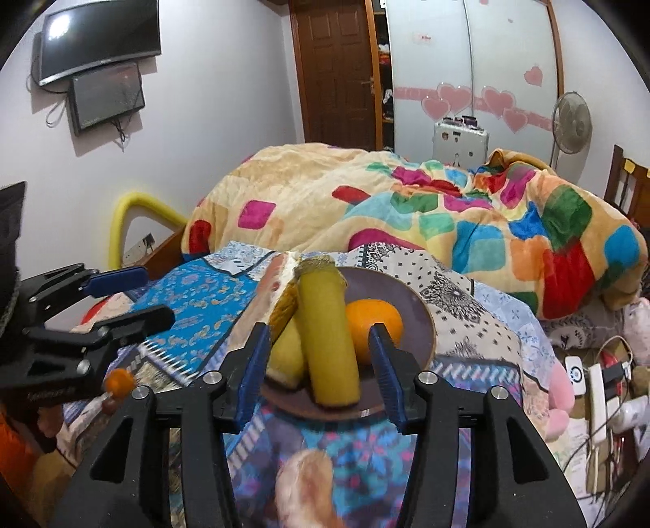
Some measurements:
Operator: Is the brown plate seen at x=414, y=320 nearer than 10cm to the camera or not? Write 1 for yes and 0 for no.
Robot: 0
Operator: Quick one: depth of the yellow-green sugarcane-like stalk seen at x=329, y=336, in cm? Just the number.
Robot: 17.5
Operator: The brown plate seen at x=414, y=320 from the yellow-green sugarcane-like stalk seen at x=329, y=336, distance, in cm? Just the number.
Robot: 11.2
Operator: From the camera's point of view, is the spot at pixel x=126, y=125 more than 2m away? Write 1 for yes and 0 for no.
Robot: 0
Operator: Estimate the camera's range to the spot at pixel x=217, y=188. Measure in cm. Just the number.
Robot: 70.3
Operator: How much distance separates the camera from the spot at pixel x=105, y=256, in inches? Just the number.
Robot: 35.5
